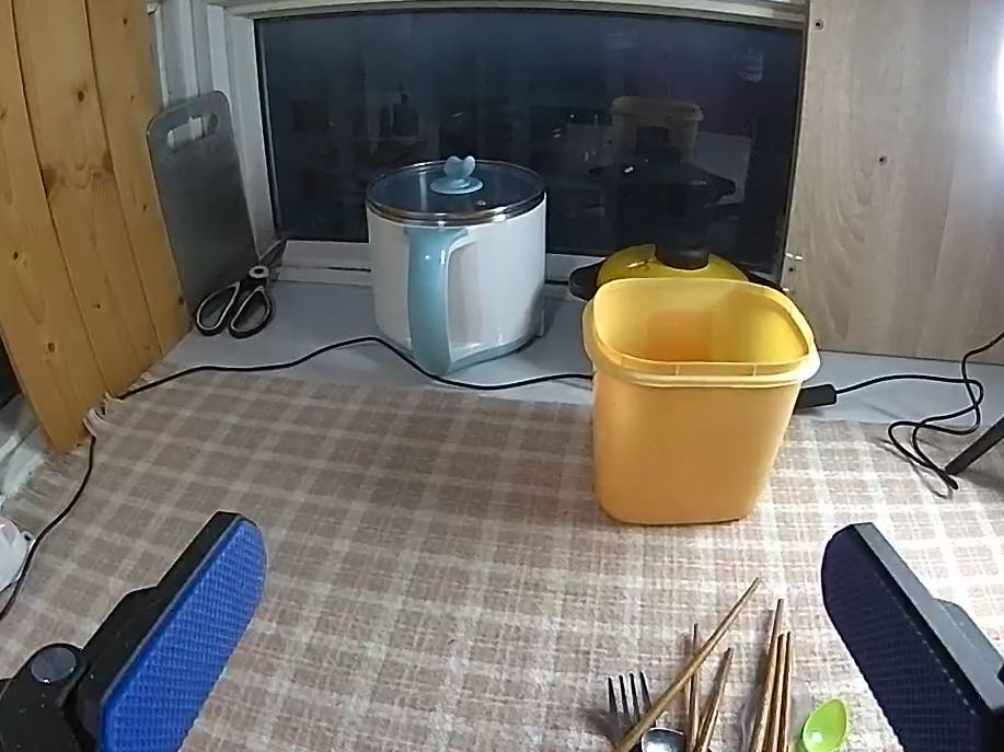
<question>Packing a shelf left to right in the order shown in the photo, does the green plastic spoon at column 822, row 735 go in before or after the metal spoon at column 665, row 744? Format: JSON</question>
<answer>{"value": "after"}</answer>
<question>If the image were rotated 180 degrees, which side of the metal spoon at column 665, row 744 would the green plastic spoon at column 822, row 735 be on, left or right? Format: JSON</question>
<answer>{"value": "left"}</answer>
